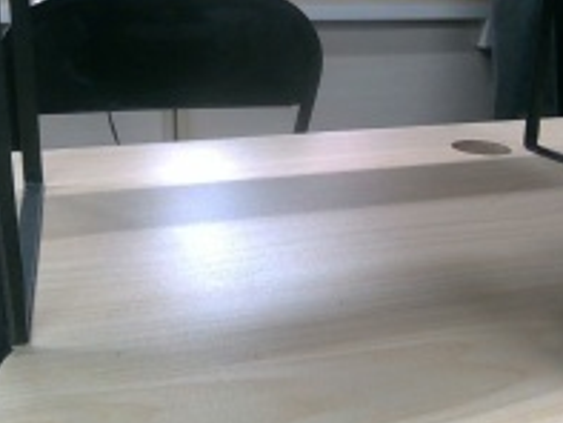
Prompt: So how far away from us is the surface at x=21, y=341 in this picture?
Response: 0.284 meters

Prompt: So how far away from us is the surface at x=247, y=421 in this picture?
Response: 0.242 meters

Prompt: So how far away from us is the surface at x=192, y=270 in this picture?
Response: 0.368 meters

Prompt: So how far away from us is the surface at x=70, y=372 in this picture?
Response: 0.266 meters

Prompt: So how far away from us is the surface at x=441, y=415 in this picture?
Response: 0.249 meters

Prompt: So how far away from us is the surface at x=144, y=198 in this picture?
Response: 0.487 meters

